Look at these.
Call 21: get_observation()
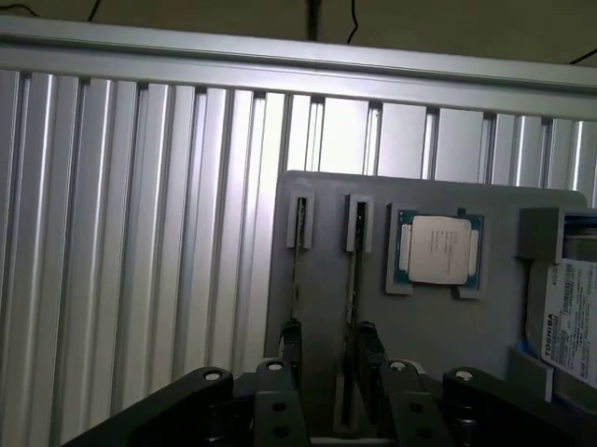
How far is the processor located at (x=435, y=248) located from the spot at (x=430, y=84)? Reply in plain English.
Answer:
It's about 12cm.
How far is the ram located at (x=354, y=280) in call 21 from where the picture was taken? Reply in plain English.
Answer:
I'd say 23cm.
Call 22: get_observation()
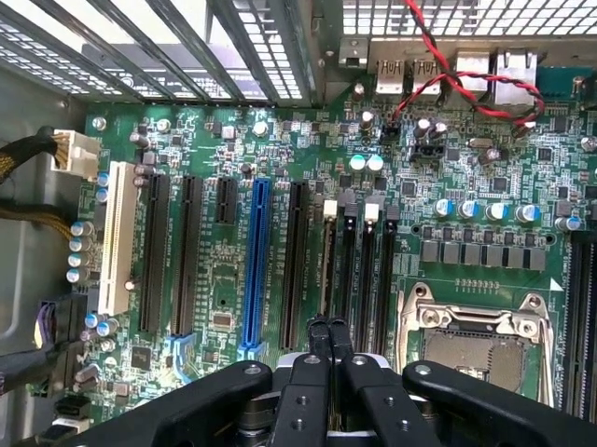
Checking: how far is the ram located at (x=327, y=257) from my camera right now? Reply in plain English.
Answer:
Looks like 18cm.
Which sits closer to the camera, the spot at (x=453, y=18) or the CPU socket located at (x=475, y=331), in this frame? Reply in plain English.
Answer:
It's the spot at (x=453, y=18).
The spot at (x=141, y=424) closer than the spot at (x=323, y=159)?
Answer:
Yes.
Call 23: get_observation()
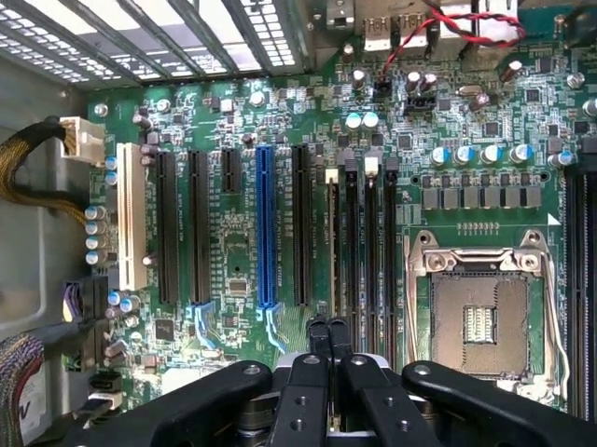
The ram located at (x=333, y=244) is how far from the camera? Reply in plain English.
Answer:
Its depth is about 21cm.
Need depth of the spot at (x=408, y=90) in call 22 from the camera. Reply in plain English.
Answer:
Roughly 19cm from the viewpoint.
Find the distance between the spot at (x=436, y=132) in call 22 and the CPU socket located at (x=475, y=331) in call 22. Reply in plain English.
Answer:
Around 10cm, point to point.
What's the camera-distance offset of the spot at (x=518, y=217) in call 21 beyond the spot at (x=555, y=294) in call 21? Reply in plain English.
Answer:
About 3cm further away.
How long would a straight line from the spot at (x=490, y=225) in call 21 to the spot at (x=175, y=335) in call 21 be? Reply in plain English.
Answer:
22cm
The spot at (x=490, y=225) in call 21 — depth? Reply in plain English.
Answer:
The spot at (x=490, y=225) in call 21 sits about 23cm away.
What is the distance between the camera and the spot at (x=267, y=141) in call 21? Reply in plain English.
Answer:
Its depth is about 25cm.
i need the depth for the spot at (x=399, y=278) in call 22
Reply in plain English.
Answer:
19cm, roughly.
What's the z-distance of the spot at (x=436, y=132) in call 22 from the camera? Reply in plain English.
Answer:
That's 18cm.
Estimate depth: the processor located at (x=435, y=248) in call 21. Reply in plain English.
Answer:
Close to 23cm.
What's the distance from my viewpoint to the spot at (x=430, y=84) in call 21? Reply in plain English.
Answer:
It's roughly 25cm from the lens.
